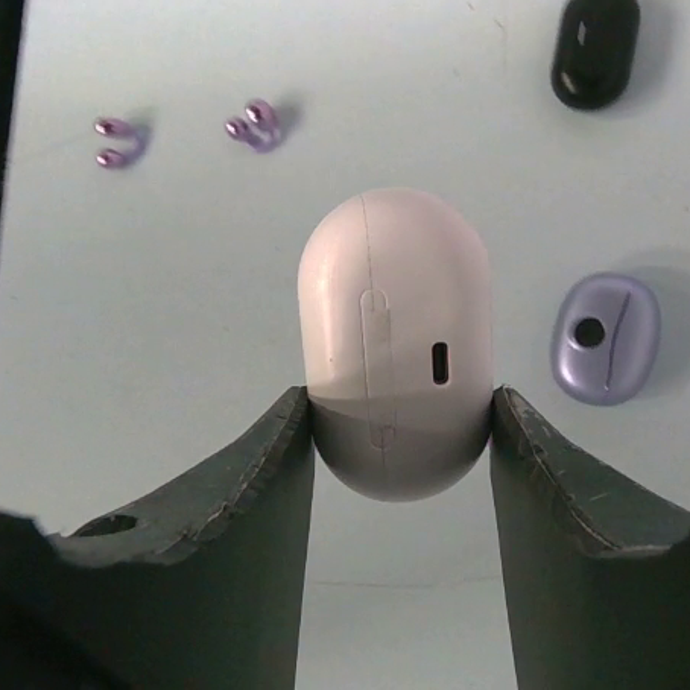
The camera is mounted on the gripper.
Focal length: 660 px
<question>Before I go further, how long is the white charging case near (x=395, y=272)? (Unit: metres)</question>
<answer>0.064</answer>
